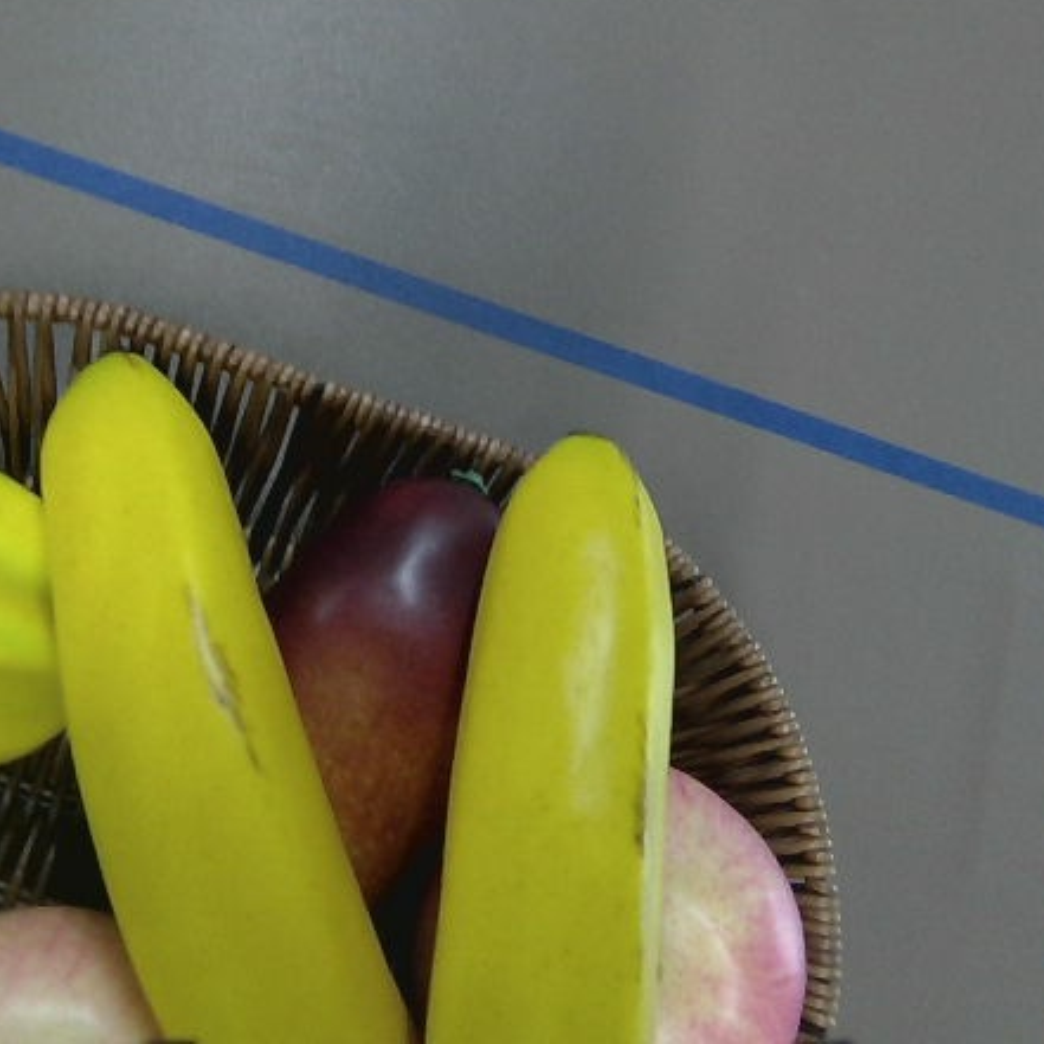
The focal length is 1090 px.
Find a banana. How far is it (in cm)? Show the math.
Pixel: (548, 943)
Endpoints: (459, 736), (669, 748)
Size in pixels = √((669 - 459)² + (748 - 736)²) = 210 px
True size ≈ 3.8 cm
Depth = focal length × true size / size in pixels = 1090 × 3.8 / 210 = 19.7 cm
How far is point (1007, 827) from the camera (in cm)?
32.8
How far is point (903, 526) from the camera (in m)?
0.342
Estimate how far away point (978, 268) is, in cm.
36.9
